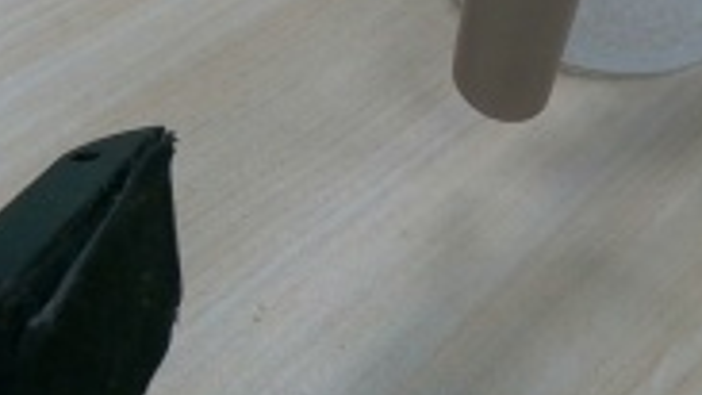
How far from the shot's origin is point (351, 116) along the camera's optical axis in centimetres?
17.1

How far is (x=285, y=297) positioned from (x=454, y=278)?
0.099 ft

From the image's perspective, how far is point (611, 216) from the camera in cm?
15.8

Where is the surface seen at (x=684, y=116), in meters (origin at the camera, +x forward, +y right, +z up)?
(0.170, 0.071, 0.017)

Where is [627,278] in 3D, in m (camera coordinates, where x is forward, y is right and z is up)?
(0.151, 0.051, -0.015)

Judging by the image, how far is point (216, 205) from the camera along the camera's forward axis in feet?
0.529

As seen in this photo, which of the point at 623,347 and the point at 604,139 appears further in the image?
the point at 604,139

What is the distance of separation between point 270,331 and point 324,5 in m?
0.078

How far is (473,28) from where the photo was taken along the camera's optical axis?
5.22 inches

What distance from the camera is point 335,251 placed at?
0.156m

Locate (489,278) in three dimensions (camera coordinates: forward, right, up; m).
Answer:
(0.152, 0.025, -0.014)

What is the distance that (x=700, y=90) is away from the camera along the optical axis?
17.4 centimetres

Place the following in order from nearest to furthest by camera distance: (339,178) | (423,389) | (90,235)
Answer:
1. (90,235)
2. (423,389)
3. (339,178)

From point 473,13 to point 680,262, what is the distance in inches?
2.49

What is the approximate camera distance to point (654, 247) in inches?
6.08

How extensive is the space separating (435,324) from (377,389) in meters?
0.015

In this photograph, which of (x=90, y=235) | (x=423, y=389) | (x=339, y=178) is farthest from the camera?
(x=339, y=178)

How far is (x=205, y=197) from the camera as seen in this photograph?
0.531ft

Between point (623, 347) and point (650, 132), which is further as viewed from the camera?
point (650, 132)

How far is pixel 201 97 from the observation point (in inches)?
6.86

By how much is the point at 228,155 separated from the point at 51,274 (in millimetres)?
99

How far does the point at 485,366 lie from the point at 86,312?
0.085 meters

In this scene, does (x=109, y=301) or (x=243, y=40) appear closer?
(x=109, y=301)
